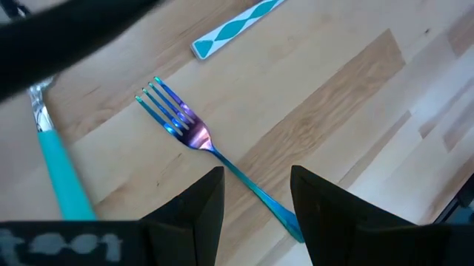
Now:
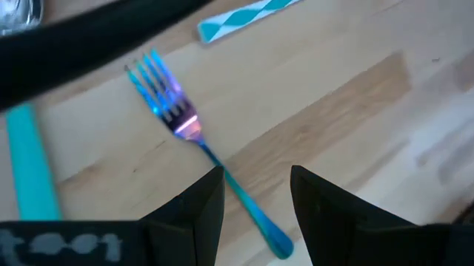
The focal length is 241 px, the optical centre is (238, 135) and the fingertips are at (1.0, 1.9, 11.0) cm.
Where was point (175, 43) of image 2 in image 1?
[175, 65]
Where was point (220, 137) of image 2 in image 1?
[229, 142]
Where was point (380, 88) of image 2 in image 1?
[375, 67]
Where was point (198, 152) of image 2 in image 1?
[211, 159]
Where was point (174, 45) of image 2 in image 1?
[174, 67]
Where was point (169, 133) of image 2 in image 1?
[183, 146]
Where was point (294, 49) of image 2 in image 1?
[285, 49]
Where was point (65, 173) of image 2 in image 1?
[99, 196]
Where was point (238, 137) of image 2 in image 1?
[245, 140]
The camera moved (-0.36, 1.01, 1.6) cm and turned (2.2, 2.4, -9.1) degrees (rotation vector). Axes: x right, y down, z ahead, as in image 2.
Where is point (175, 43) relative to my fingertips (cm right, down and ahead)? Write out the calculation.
Match in image 1: (175, 65)
Lens distortion: small
With the camera's turn undone = (175, 65) rotated by (-2.2, -2.4, 9.1) degrees = (176, 64)
Parallax in y = 64 - 43 = 21 px
Pixels from centre = 64 - 135 = -71 px
Depth = (focal length * move down - pixels from centre * move ahead) / parallax = (241 * 1.01 - (-71) * 1.6) / 21 = (243.41 - (-113.6)) / 21 = 357.01 / 21 = 17.0 cm
Right of the camera = (x - centre x) * depth / focal length = (175 - 238) * 17.0 / 241 = -4.4 cm
Down from the camera = (y - centre y) * depth / focal length = (43 - 135) * 17.0 / 241 = -6.5 cm
From the fingertips = (right, down, depth) - fingertips = (-4.4, -6.5, 17.0) - (1.0, 1.9, 11.0) = (-5.4, -8.4, 6.0) cm
Between the fingers? no
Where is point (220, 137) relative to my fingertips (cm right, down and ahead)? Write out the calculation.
Match in image 1: (229, 142)
Lens distortion: small
With the camera's turn undone = (229, 142) rotated by (-2.2, -2.4, 9.1) degrees = (217, 149)
Parallax in y = 149 - 137 = 12 px
Pixels from centre = 149 - 135 = 14 px
Depth = (focal length * move down - pixels from centre * move ahead) / parallax = (241 * 1.01 - 14 * 1.6) / 12 = (243.41 - 22.4) / 12 = 221.01 / 12 = 18.4 cm
Right of the camera = (x - centre x) * depth / focal length = (220 - 238) * 18.4 / 241 = -1.4 cm
Down from the camera = (y - centre y) * depth / focal length = (137 - 135) * 18.4 / 241 = 0.2 cm
From the fingertips = (right, down, depth) - fingertips = (-1.4, 0.2, 18.4) - (1.0, 1.9, 11.0) = (-2.4, -1.7, 7.4) cm
Between the fingers? no
